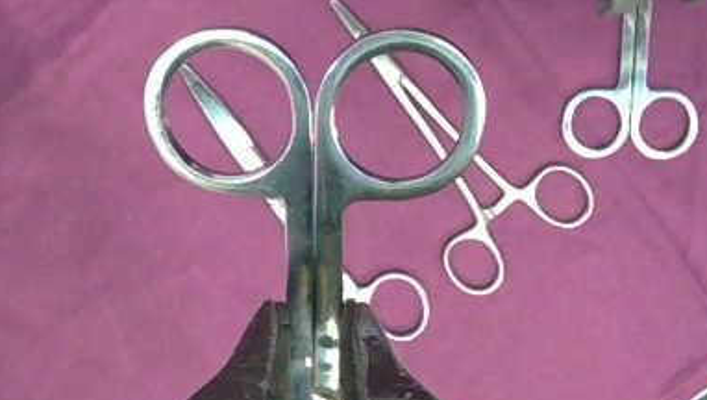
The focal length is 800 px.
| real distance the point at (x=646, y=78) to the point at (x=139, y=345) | 25.1cm. |
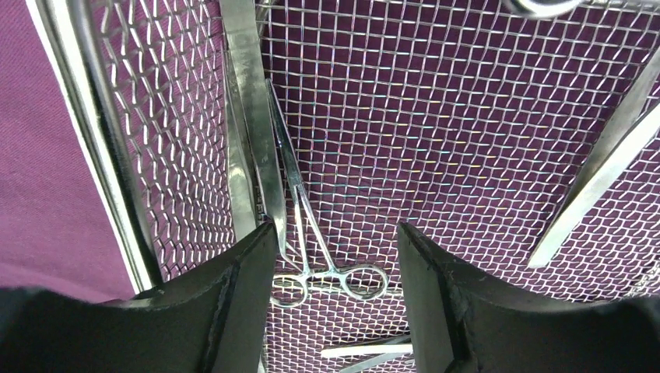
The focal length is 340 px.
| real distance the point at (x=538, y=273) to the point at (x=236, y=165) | 16.5cm. |
